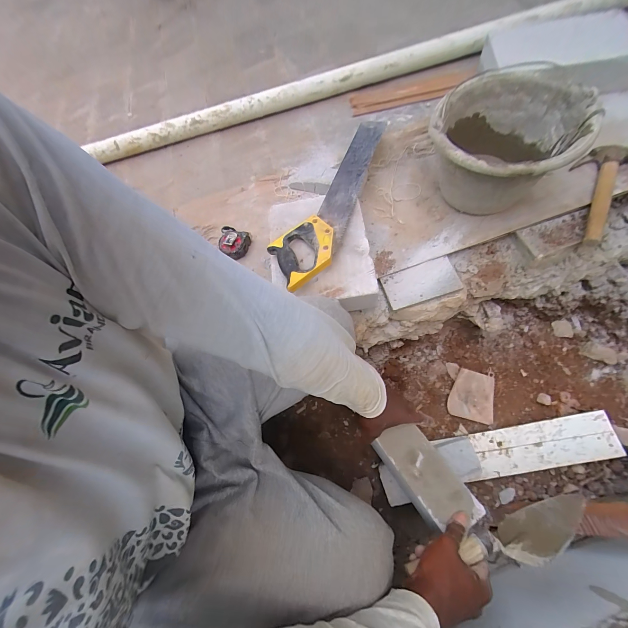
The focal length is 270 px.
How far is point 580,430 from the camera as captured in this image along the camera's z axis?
0.603m

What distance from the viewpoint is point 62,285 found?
0.522 ft

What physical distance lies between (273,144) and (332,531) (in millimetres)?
926

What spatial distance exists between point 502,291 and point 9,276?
0.734m

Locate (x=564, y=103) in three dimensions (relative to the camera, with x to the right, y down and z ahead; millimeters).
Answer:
(452, -380, 492)

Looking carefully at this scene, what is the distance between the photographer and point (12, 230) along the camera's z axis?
0.448 ft

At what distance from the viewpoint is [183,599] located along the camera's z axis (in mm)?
319

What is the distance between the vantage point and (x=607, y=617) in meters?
0.348

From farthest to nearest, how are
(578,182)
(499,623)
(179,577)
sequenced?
(578,182)
(499,623)
(179,577)

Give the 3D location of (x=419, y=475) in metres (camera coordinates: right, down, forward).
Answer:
(0.175, 0.268, 0.453)

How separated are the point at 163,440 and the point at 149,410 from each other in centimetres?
4.5

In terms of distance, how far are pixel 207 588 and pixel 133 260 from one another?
1.227 feet

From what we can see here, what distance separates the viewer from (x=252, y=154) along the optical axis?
82.7cm

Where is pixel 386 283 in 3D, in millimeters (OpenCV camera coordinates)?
(155, -65, 584)

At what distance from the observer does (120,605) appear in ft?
0.702

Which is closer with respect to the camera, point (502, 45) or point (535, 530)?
point (535, 530)

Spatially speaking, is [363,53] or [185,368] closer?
[185,368]

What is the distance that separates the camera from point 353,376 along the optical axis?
0.346m

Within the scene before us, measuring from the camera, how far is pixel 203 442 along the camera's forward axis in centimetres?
39.6

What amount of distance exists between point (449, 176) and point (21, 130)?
1.979 ft

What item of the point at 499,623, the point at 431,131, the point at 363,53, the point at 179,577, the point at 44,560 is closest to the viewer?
the point at 44,560

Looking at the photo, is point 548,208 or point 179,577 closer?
point 179,577

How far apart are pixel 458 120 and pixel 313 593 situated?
0.829 meters
